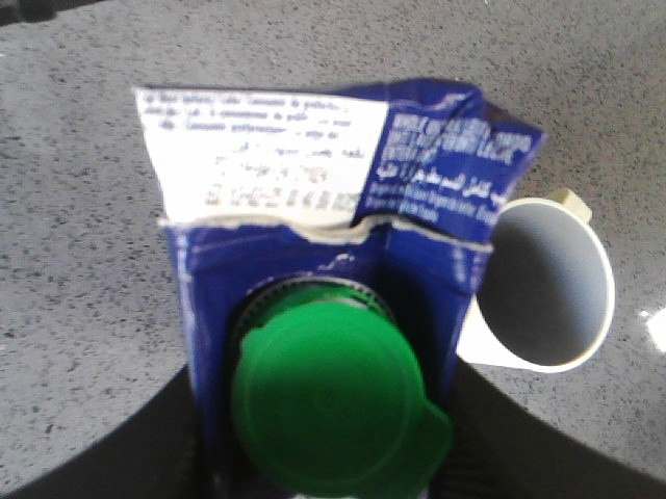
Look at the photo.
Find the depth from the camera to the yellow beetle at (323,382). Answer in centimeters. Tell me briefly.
No yellow beetle in view, so I can't say.
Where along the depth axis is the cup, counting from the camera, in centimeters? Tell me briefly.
About 28.6 cm.
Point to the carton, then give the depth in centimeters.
(312,167), 7.5 cm
